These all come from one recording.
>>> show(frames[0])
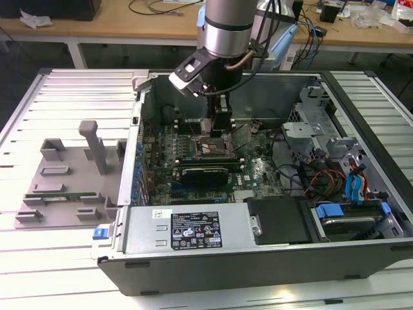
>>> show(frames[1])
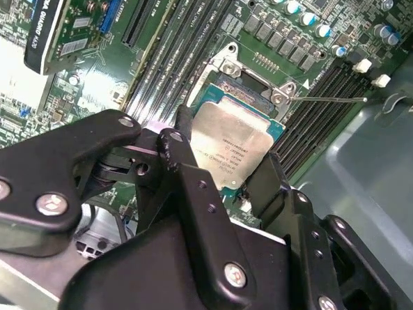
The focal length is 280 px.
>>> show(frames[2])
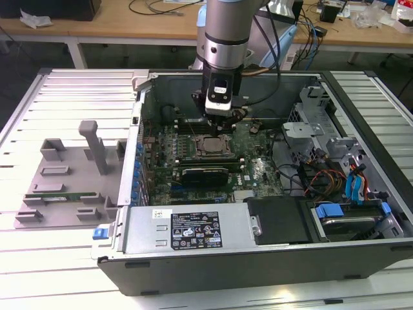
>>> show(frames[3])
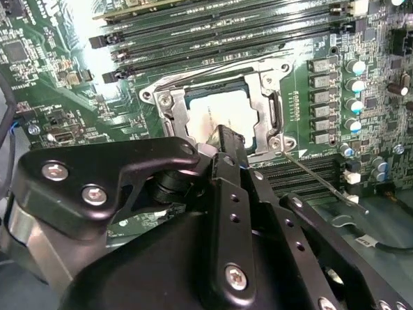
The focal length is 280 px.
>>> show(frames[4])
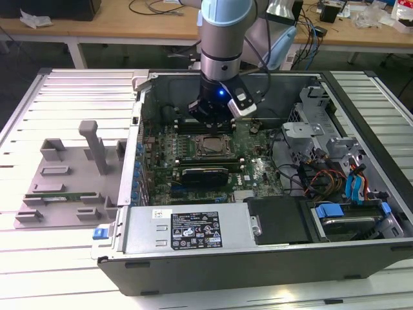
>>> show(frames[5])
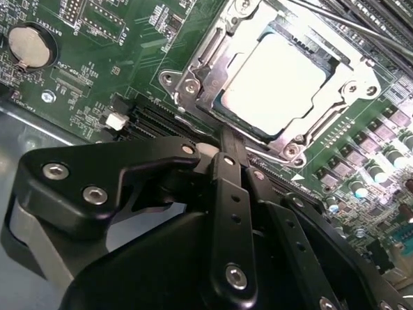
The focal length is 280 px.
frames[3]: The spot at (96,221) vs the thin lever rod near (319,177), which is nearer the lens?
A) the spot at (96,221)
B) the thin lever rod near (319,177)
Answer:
A)
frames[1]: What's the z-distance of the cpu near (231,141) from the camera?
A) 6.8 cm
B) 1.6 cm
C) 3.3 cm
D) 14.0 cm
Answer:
D)
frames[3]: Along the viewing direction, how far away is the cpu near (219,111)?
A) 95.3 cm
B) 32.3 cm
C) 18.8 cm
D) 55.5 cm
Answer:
C)
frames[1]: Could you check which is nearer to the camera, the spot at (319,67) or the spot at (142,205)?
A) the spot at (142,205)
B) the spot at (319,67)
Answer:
A)
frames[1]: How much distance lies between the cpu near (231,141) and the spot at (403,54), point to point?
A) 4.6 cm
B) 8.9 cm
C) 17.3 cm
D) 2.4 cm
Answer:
C)
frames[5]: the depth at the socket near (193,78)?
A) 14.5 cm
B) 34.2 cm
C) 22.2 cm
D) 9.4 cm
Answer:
A)
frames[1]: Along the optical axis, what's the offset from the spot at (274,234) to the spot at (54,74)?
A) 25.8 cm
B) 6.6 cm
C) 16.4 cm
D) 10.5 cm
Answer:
D)
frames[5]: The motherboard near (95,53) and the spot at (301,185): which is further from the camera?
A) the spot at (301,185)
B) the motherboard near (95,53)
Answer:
A)
